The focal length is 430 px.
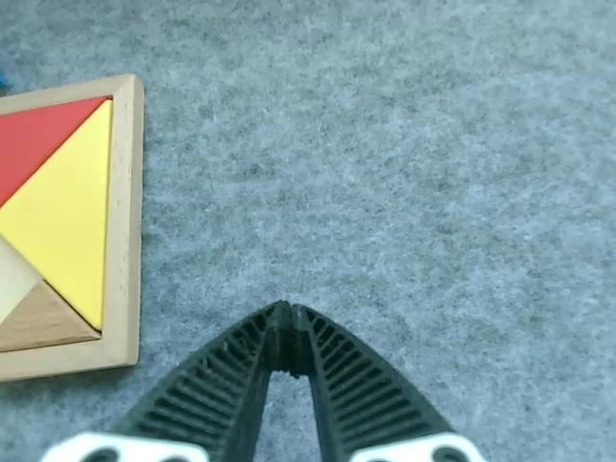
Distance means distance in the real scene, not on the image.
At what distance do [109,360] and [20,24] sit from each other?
18.1 cm

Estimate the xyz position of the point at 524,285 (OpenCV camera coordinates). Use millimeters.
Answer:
(69, 18, 146)

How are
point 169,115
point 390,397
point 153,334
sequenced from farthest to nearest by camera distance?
point 169,115 > point 153,334 > point 390,397

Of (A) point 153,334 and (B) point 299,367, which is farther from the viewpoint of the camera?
(A) point 153,334

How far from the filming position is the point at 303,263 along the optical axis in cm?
15.8

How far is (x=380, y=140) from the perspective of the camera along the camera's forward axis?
0.170 metres

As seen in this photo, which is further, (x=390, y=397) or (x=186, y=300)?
(x=186, y=300)

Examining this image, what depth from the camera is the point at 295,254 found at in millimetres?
160

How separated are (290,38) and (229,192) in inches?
2.97

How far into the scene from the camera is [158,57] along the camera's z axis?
19.8cm

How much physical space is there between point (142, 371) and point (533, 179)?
0.155 m

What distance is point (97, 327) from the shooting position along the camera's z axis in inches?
5.98

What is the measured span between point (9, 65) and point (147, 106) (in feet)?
0.268

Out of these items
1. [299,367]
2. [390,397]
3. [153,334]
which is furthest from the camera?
[153,334]

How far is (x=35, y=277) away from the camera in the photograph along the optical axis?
0.161 m

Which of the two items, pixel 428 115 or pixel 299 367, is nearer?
pixel 299 367

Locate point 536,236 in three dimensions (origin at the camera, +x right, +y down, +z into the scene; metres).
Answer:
(0.075, 0.002, 0.150)

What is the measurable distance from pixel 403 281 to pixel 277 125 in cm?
8.1

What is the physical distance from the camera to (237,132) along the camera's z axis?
7.08 inches

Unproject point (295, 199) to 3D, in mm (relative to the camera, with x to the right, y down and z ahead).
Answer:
(-9, -12, 167)

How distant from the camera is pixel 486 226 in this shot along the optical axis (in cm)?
15.4

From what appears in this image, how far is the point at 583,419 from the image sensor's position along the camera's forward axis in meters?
0.132

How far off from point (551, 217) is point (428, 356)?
0.065 meters
